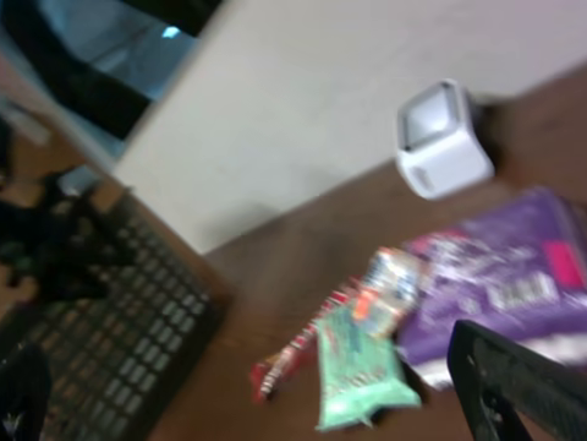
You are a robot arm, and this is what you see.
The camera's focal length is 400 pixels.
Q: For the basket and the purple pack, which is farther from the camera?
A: The basket
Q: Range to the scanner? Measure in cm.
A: Around 44.1 centimetres
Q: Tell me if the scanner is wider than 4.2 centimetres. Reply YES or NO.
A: YES
